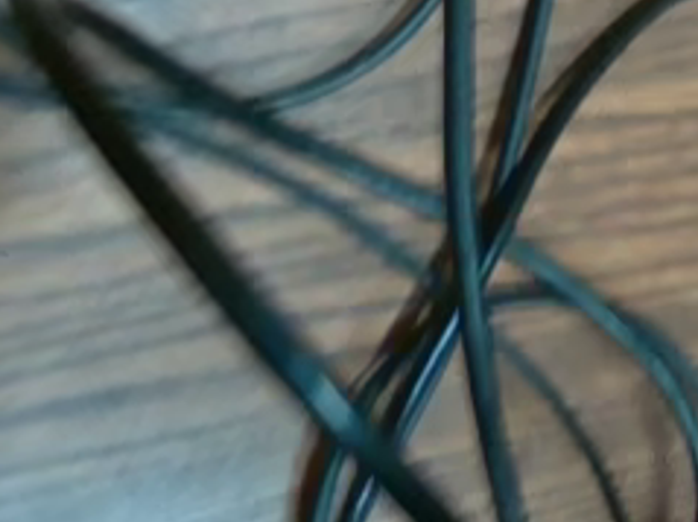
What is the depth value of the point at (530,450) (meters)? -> That's 0.222 meters.
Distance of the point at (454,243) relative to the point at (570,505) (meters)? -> It comes to 0.078 meters.
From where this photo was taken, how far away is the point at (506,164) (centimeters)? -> It's roughly 20.3 centimeters from the lens.
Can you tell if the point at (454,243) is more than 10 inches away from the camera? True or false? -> false
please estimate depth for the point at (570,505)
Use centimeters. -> Its depth is about 23.0 centimeters.
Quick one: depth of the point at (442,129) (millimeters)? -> Its depth is about 195 millimeters.
